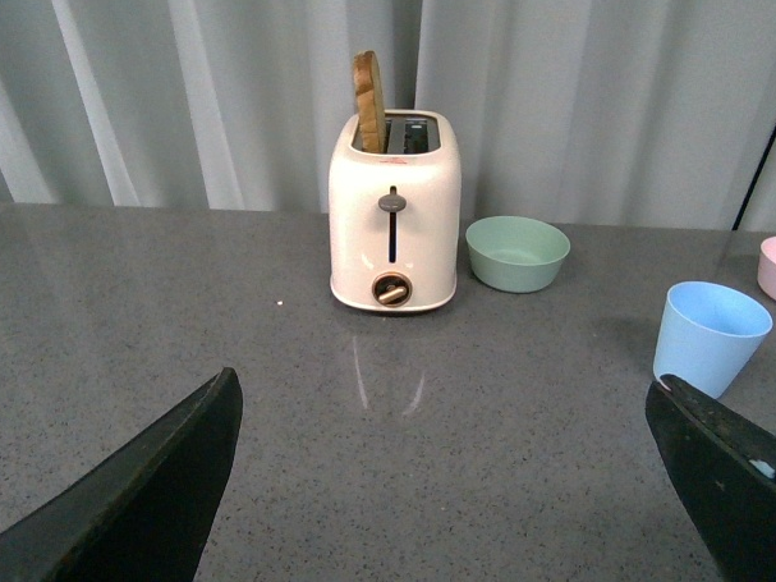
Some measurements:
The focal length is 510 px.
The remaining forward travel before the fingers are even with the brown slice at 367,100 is 0.434 meters.
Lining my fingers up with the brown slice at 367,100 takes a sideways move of 0.034 meters to the left.
